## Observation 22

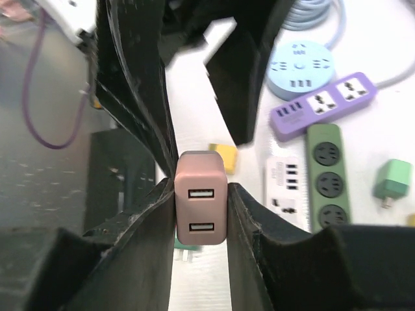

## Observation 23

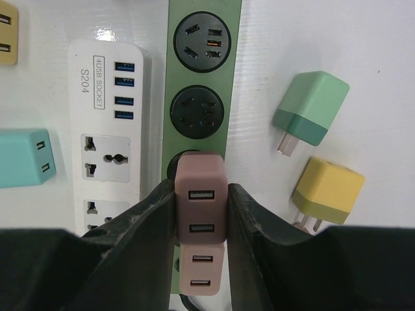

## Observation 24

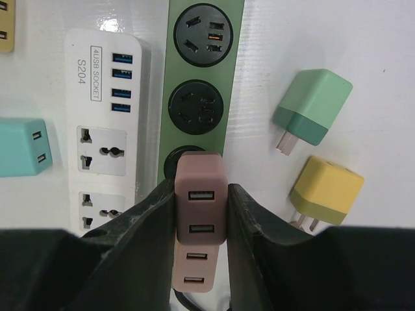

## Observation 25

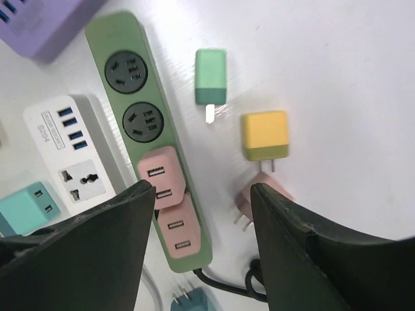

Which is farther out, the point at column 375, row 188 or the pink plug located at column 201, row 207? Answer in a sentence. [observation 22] The point at column 375, row 188 is the farther one.
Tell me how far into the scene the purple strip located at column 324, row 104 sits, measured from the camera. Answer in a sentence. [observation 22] The camera is 38.5 centimeters from the purple strip located at column 324, row 104.
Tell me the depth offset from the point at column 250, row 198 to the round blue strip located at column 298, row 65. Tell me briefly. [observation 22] 30.9 centimeters, approximately.
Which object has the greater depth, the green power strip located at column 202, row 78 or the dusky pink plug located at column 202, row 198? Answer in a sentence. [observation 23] That would be the green power strip.
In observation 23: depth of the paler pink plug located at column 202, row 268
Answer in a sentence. Its depth is about 15.1 centimeters.
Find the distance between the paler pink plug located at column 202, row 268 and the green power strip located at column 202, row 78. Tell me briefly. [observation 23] 11.9 centimeters
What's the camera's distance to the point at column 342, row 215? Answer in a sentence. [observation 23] The depth is 20.5 centimeters.
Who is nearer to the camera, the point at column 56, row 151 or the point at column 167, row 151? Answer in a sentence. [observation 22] The point at column 167, row 151 is closer.
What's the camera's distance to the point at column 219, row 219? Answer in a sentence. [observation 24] The camera is 12.7 centimeters from the point at column 219, row 219.
